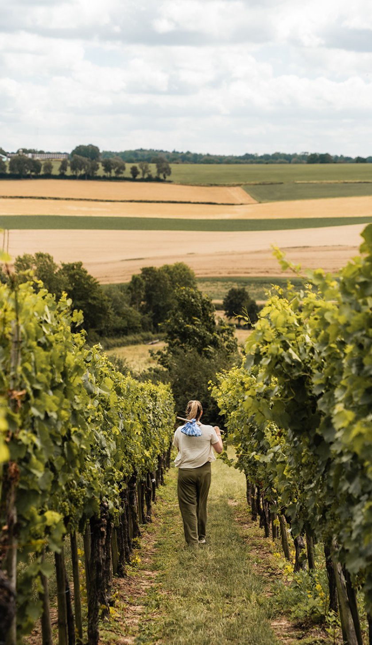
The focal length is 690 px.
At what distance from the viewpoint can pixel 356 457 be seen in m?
4.10

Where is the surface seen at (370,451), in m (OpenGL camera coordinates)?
(0.93, -0.65, -3.47)

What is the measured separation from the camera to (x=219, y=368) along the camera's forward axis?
4488 centimetres

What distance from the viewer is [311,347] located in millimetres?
5207

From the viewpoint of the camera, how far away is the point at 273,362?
4.95 metres

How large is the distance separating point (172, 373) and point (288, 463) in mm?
38582

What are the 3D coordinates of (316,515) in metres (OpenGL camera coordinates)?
(1.08, -1.60, -5.68)

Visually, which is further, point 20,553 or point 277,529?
point 277,529

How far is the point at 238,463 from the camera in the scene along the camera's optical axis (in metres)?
11.2

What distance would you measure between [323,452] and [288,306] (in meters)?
1.27

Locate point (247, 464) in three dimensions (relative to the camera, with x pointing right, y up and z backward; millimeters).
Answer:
(972, -2245, -10883)

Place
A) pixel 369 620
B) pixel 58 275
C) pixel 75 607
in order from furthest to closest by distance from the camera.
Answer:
pixel 58 275 → pixel 75 607 → pixel 369 620

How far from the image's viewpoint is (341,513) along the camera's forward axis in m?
4.43

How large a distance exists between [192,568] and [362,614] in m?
2.12

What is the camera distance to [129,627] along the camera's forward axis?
264 inches

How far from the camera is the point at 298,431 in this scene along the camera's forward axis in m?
5.21

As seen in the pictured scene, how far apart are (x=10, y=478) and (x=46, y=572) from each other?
592mm

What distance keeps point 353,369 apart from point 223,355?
4418 centimetres

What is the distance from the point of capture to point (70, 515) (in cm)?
552

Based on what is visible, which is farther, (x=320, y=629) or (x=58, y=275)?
(x=58, y=275)

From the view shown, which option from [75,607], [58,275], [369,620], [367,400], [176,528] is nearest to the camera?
[367,400]

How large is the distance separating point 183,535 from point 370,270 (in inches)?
334
